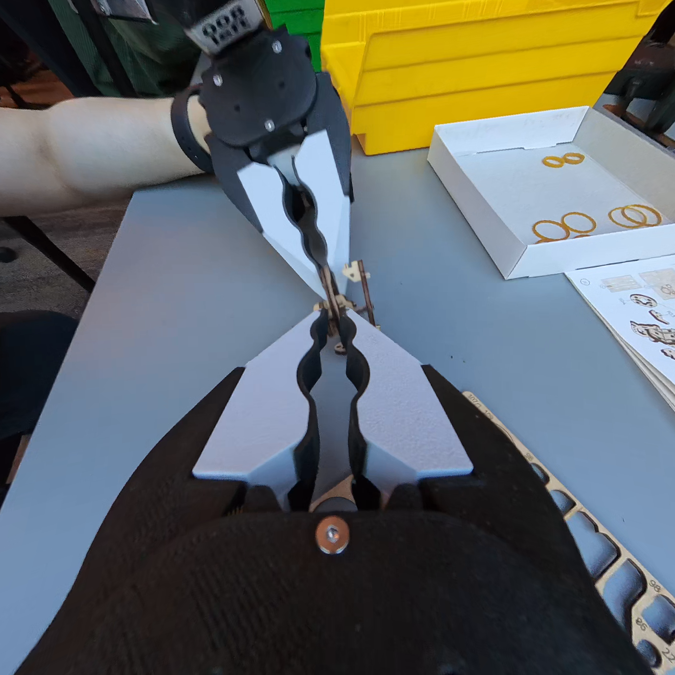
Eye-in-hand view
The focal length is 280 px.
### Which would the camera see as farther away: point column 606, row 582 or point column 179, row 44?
Point column 179, row 44.

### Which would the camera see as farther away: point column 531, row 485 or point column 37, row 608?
Point column 37, row 608.

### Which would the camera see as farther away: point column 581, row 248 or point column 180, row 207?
Point column 180, row 207.

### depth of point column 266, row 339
0.202 metres.

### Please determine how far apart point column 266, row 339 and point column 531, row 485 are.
0.171 metres.

